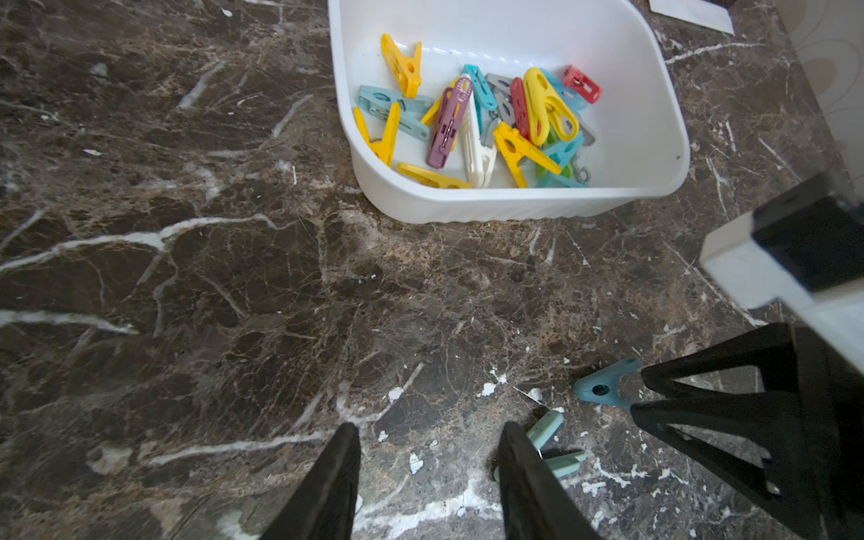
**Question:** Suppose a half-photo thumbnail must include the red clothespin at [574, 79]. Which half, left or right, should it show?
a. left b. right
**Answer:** b

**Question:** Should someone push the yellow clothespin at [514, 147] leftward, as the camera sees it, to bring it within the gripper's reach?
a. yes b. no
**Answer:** a

